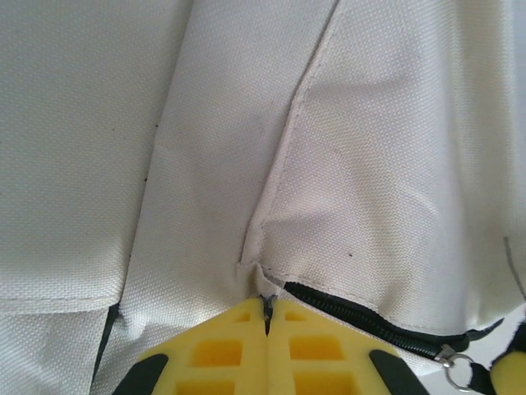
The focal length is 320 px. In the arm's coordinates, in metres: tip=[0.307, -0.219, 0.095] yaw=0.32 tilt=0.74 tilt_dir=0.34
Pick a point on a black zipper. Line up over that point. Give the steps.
Black zipper: pixel (362, 319)
Spot straight below the gripper: (228, 285)
Error right in the picture ≈ 0.044 m
Error up in the picture ≈ -0.027 m
Picture right, in the arm's axes = (cos(yaw), sin(yaw)) = (cos(0.32), sin(0.32)) = (0.949, 0.315)
Picture up, in the arm's axes = (-sin(yaw), cos(yaw)) = (-0.315, 0.949)
Move = error right × picture right + error up × picture up = 0.044 × (0.949, 0.315) + (-0.027) × (-0.315, 0.949) = (0.050, -0.012) m
Goal = tip + move = (0.307, -0.219) + (0.050, -0.012) = (0.357, -0.231) m
Distance to move = √(0.050² + (-0.012)²) = 0.051 m
Lined up to begin with (within 0.02 m)? 0.051 ≥ 0.02, so no
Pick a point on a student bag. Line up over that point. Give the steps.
Student bag: pixel (370, 164)
Spot straight below the gripper: (228, 285)
Error right in the picture ≈ 0.053 m
Error up in the picture ≈ 0.033 m
Picture right, in the arm's axes = (cos(yaw), sin(yaw)) = (cos(0.32), sin(0.32)) = (0.949, 0.315)
Picture up, in the arm's axes = (-sin(yaw), cos(yaw)) = (-0.315, 0.949)
Move = error right × picture right + error up × picture up = 0.053 × (0.949, 0.315) + 0.033 × (-0.315, 0.949) = (0.040, 0.048) m
Goal = tip + move = (0.307, -0.219) + (0.040, 0.048) = (0.347, -0.171) m
Distance to move = √(0.040² + 0.048²) = 0.062 m
Lined up to begin with (within 0.02 m)? 0.062 ≥ 0.02, so no
